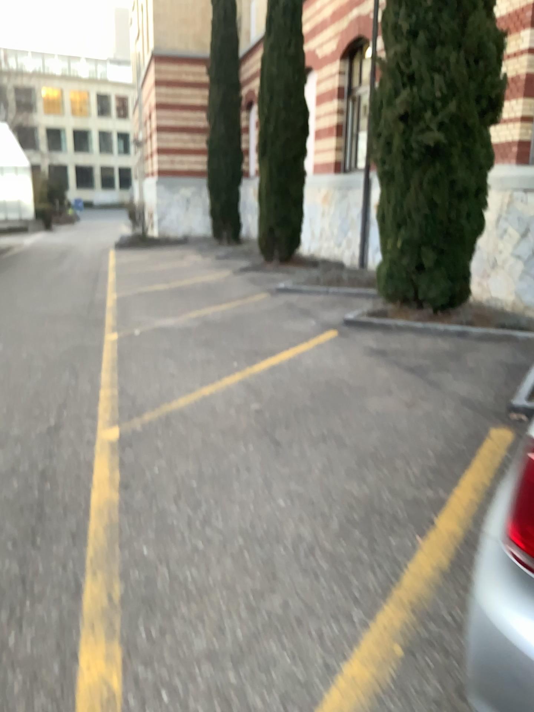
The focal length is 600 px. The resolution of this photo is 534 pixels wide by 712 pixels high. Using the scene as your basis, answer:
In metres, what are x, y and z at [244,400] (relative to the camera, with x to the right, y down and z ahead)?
(-0.17, 0.41, 4.73)

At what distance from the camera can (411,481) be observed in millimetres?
3326

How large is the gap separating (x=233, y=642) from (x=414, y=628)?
0.65 meters

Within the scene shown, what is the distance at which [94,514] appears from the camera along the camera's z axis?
2967mm

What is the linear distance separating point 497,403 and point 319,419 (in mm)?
1457

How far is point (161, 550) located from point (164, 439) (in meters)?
1.36

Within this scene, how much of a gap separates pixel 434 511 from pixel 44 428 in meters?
2.67

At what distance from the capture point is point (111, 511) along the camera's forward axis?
9.89 feet

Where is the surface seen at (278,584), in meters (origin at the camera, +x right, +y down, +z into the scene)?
(0.05, 0.95, 2.42)

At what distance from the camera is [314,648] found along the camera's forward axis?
6.82 ft

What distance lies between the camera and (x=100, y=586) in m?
2.40

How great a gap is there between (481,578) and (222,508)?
182 cm

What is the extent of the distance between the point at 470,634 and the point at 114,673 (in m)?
1.24

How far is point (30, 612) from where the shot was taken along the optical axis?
2287 millimetres

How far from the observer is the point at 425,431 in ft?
13.4

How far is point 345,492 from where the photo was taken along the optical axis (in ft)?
10.5

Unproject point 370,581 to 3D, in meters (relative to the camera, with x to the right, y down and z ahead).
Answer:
(0.43, 0.95, 2.45)

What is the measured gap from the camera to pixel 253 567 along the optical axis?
99.5 inches
